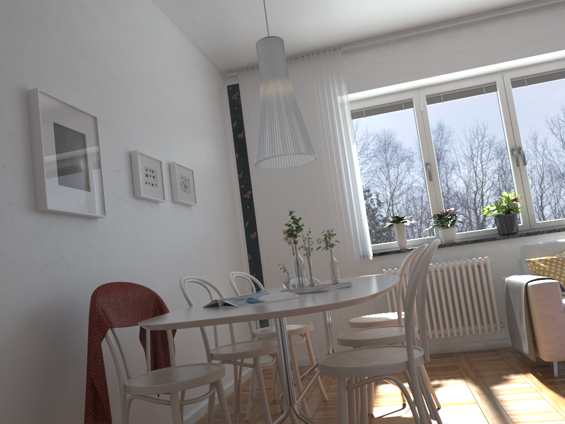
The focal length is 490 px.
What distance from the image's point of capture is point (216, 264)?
3952mm

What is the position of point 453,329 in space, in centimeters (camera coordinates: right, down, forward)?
(141, 90, 404)

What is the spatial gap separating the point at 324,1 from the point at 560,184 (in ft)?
8.62

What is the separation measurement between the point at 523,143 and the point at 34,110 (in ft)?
13.3

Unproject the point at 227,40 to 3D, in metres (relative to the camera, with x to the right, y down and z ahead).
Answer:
(-0.48, -1.55, 4.23)

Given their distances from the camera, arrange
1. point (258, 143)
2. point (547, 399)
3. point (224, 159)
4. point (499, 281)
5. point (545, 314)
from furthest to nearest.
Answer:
point (224, 159), point (499, 281), point (545, 314), point (547, 399), point (258, 143)

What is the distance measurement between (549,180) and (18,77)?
4.23 m

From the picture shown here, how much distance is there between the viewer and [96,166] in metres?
2.42

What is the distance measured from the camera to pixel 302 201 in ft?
14.9

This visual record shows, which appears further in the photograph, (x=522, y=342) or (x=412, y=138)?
(x=412, y=138)

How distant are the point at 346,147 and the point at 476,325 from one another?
1.90 metres

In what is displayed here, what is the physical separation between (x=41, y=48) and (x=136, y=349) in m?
1.55

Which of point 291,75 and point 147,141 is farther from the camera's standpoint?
point 291,75

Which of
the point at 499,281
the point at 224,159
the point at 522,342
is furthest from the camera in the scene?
the point at 224,159

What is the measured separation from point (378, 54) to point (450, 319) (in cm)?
248

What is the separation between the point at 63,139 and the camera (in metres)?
2.20

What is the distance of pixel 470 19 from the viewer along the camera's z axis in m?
4.34

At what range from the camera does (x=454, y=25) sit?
4373mm

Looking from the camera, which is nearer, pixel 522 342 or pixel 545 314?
pixel 545 314

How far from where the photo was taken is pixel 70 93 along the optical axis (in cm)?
238

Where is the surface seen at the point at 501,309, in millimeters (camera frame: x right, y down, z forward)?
(1867, 763, 4175)

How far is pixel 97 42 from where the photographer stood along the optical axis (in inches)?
106

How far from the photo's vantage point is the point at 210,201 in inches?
159
